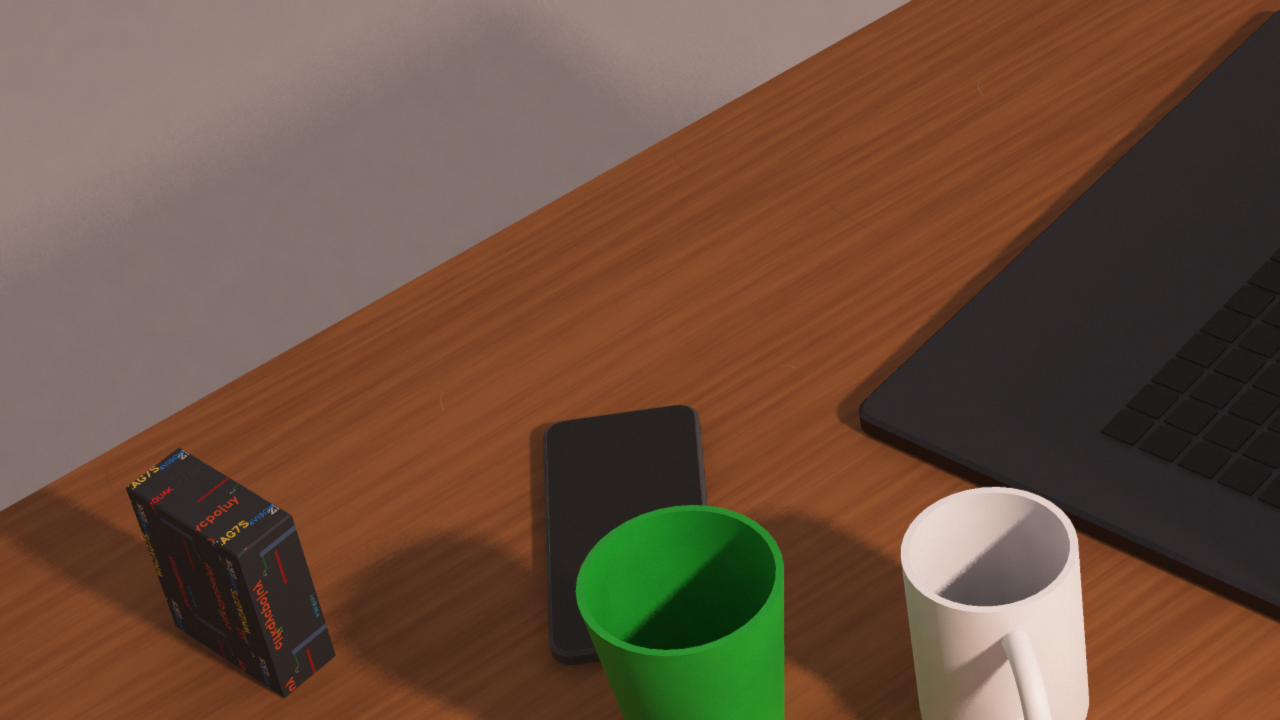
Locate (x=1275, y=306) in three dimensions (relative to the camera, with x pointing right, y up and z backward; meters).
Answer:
(0.277, 0.023, -1.267)

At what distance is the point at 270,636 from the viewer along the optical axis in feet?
3.848

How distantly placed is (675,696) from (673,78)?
1.576 m

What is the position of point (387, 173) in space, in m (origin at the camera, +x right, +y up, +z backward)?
(-0.221, 0.163, -2.545)

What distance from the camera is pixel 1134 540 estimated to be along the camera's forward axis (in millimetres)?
1177

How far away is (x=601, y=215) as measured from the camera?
1.408 meters

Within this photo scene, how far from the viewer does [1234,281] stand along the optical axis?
1.285 meters

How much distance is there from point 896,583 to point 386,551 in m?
0.223

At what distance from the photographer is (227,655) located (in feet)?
3.976

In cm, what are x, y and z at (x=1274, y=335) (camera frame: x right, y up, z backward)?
(27.3, 1.1, -125.3)

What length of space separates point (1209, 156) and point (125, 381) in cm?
124.1

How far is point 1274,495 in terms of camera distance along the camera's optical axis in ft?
3.873

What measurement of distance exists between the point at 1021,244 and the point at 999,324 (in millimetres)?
72

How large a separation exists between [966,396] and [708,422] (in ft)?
0.378

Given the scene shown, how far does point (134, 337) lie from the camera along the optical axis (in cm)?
242.3

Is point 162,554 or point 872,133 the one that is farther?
point 872,133

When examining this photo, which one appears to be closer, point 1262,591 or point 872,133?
point 1262,591

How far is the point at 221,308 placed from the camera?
2.435m

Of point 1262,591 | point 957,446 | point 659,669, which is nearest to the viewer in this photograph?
point 659,669

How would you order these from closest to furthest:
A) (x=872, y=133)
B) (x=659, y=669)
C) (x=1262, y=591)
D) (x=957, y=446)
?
(x=659, y=669)
(x=1262, y=591)
(x=957, y=446)
(x=872, y=133)

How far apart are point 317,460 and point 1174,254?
39.6 centimetres

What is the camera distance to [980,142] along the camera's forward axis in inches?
55.41

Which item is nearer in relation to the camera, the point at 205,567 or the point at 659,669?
the point at 659,669
